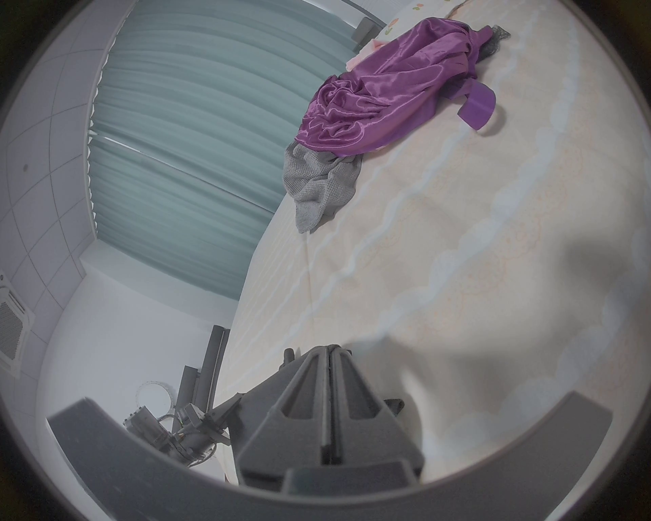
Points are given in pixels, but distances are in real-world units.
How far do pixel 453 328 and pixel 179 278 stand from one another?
295.8cm

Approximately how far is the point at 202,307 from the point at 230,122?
2.251 meters

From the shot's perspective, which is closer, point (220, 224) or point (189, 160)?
point (189, 160)

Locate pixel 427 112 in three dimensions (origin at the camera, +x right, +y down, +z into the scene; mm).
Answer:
(109, -158, 136)

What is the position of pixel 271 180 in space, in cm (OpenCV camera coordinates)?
(-46.0, -69.7, 140.9)

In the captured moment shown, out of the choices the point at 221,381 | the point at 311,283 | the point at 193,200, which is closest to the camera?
the point at 311,283

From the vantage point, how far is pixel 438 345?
0.250 feet

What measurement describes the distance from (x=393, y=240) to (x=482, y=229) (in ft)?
0.221

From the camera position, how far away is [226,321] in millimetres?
2218

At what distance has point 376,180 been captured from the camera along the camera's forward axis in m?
0.191

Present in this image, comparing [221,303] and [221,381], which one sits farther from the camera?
[221,303]

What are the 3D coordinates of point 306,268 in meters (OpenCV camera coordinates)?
(-0.029, 0.012, 0.273)

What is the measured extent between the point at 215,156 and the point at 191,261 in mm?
1377

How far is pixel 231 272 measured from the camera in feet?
6.847

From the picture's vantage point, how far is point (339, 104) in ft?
0.613

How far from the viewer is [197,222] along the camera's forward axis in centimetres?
158.2

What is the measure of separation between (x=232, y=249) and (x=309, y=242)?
185.9 centimetres

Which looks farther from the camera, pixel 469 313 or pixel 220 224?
pixel 220 224

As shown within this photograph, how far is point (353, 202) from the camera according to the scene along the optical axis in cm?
22.2

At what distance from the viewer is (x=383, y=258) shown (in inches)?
5.44

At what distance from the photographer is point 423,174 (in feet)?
0.424

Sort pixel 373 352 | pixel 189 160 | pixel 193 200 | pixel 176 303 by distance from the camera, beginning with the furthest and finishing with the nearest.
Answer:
pixel 176 303, pixel 193 200, pixel 189 160, pixel 373 352

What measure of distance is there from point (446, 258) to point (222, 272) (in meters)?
2.435
